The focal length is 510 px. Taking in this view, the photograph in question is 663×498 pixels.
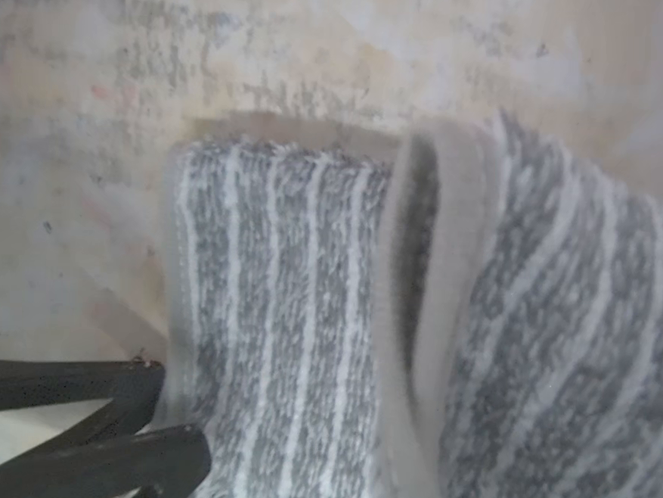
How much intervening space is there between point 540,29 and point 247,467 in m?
0.144

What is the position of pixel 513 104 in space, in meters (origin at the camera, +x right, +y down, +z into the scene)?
(0.050, -0.037, 0.132)

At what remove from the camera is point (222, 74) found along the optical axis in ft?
0.543

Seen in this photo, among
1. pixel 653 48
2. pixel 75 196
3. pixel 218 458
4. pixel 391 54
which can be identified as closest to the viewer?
pixel 653 48

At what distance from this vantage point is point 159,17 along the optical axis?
0.171 meters

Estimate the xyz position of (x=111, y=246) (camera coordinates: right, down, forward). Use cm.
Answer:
(-6.9, 0.0, 19.1)

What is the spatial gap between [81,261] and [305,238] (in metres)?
0.092

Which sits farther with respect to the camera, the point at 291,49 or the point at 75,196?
the point at 75,196

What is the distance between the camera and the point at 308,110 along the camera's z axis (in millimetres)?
156

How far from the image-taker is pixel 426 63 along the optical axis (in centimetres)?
14.0

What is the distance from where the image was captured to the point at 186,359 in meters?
0.165

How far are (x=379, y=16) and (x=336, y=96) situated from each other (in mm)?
24

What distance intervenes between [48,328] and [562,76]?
0.189m

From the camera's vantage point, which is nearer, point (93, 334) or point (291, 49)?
point (291, 49)

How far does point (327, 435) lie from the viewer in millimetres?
151

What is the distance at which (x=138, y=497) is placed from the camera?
0.151m

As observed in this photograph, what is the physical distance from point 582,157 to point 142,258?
0.468 ft

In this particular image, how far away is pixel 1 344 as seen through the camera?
21.6cm

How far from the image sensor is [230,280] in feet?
0.507

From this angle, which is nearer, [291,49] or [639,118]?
[639,118]

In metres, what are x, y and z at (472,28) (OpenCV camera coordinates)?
(0.039, -0.055, 0.134)

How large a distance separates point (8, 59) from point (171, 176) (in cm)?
8.0

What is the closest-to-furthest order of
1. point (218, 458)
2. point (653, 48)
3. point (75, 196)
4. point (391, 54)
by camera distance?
point (653, 48), point (391, 54), point (218, 458), point (75, 196)
